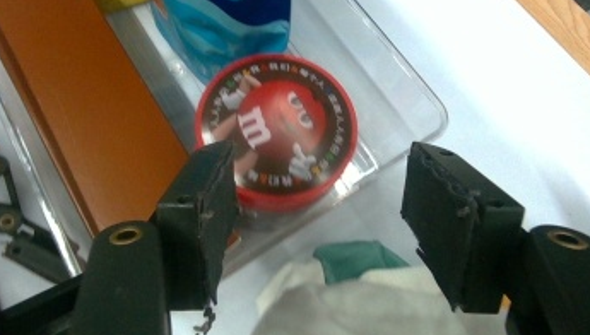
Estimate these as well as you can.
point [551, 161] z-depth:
25.3 cm
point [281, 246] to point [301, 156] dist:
8.3 cm
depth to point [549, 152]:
25.5 cm
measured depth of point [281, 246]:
20.9 cm
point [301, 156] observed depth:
14.3 cm
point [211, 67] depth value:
19.8 cm
